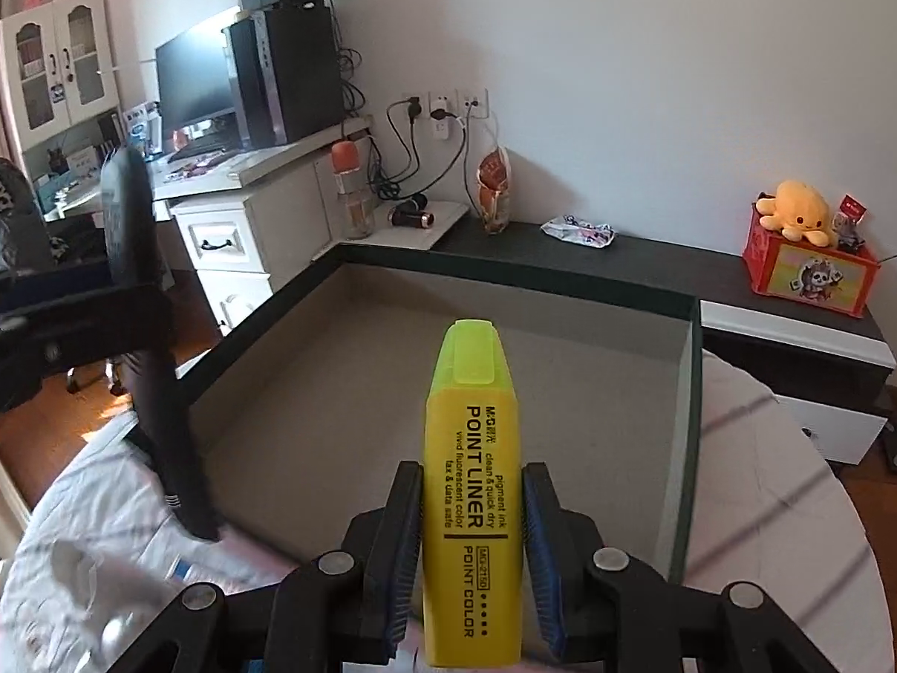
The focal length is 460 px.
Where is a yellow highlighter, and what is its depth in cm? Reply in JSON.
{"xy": [471, 425], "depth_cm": 11.3}
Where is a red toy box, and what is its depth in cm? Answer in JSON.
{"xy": [793, 270], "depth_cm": 85.9}
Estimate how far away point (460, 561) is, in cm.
9.5
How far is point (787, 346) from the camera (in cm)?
80.8
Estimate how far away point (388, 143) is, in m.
1.255
